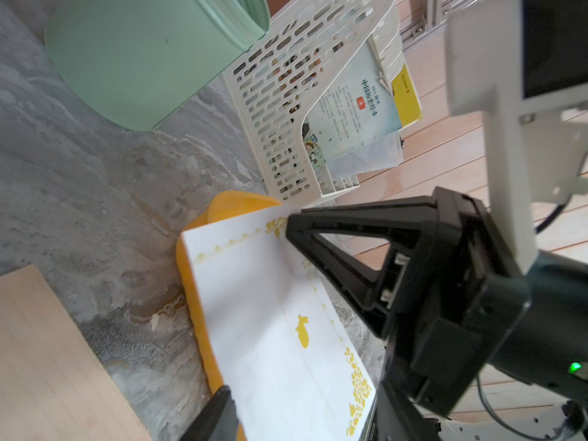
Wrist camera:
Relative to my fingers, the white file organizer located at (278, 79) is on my left.
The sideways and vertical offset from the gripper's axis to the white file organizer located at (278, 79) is 4 cm left and 11 cm up.
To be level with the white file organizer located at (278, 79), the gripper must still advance 40 cm.
